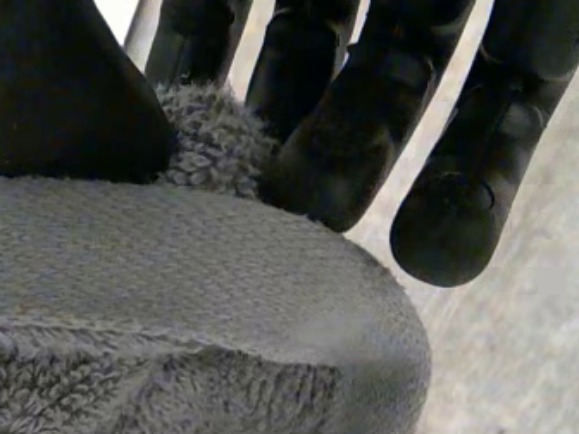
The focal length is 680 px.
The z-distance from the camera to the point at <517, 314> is 59.6cm.
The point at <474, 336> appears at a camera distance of 61.5cm.
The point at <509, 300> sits 60.1cm from the camera.
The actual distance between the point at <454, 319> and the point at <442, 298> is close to 2.2cm.
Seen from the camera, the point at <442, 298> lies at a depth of 63.7cm.
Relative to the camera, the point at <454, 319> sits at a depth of 62.8cm.
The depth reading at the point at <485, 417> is 59.8cm.
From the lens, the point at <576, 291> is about 57.1cm away.
